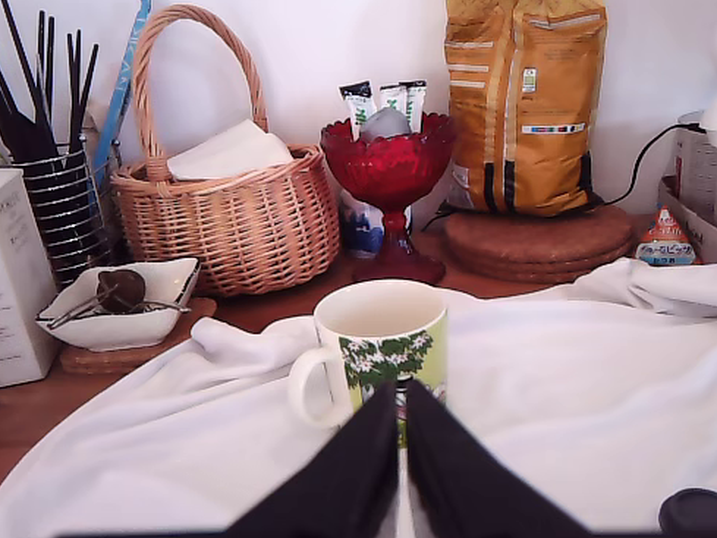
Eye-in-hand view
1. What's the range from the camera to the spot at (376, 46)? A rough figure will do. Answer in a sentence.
From the lens, the spot at (376, 46) is about 27 in away.
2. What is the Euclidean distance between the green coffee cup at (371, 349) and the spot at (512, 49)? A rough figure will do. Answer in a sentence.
Taking depth into account, the green coffee cup at (371, 349) and the spot at (512, 49) are 14 in apart.
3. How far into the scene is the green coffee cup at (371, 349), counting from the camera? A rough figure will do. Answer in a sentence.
From where the picture was taken, the green coffee cup at (371, 349) is about 15 in away.
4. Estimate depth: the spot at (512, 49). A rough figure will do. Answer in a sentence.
The estimated depth of the spot at (512, 49) from the camera is 24 in.
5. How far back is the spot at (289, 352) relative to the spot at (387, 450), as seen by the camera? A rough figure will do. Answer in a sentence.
Behind the spot at (387, 450), at a greater camera distance, sits the spot at (289, 352), by 15 in.
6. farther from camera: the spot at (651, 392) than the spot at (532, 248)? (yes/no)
No.
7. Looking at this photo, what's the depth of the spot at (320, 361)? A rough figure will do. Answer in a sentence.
From the lens, the spot at (320, 361) is about 15 in away.
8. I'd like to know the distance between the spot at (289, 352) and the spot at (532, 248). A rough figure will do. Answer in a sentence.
As the crow flies, the spot at (289, 352) to the spot at (532, 248) is 10 in.
